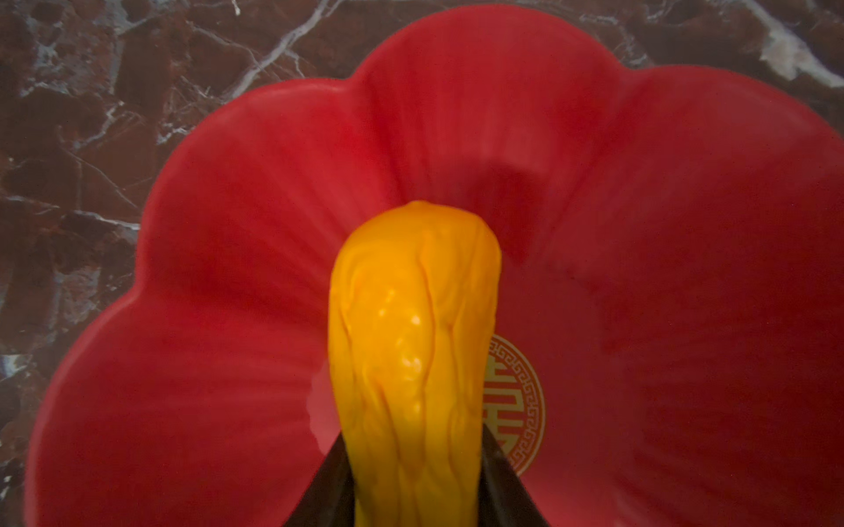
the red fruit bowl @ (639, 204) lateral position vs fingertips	8.5 cm to the right
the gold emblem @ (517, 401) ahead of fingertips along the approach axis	2.4 cm
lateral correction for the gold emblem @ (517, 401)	right
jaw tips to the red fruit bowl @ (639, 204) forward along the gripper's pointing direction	4.4 cm
